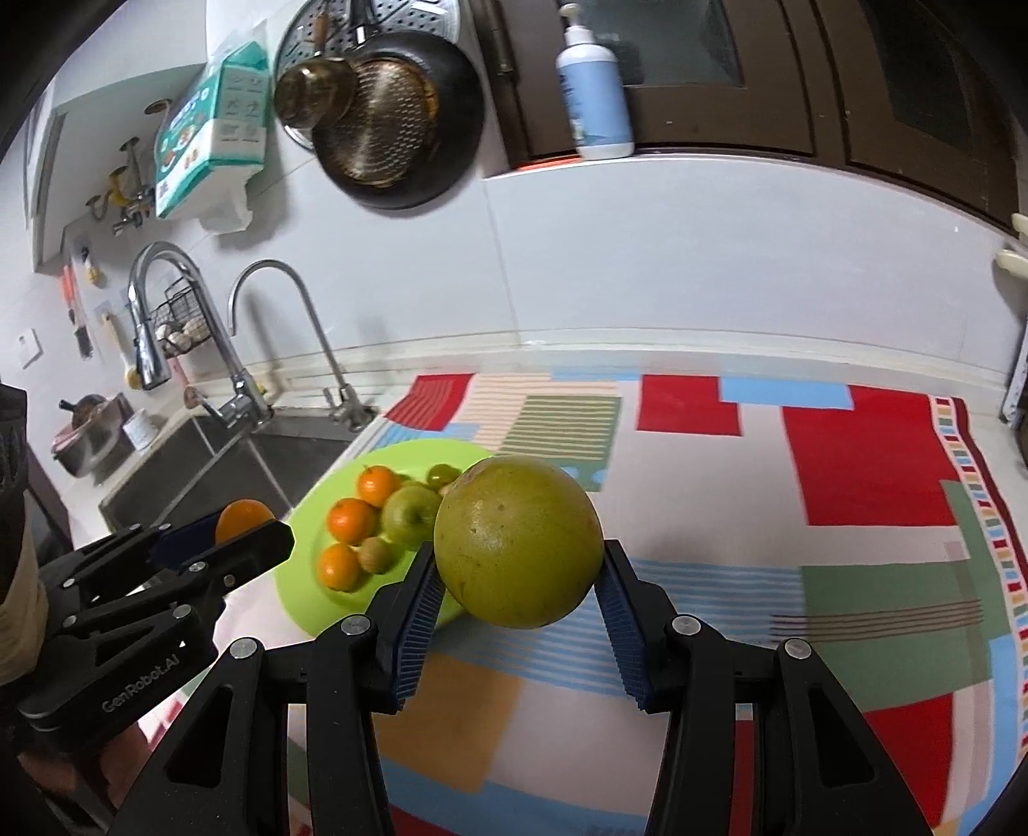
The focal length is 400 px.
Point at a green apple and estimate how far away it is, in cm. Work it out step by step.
Location: (408, 515)
Edges: (401, 546), (417, 483)
Size in the image = √((417 - 401)² + (546 - 483)²) = 65 px
Actual size ≈ 4.8 cm
Depth = focal length × actual size / size in the image = 400 × 4.8 / 65 = 29.5 cm
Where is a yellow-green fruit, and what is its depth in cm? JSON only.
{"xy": [519, 538], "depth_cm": 8.8}
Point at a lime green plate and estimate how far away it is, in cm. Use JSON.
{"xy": [315, 608], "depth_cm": 25.0}
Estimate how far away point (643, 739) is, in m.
0.160
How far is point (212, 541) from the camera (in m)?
0.139
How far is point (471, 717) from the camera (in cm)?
18.8
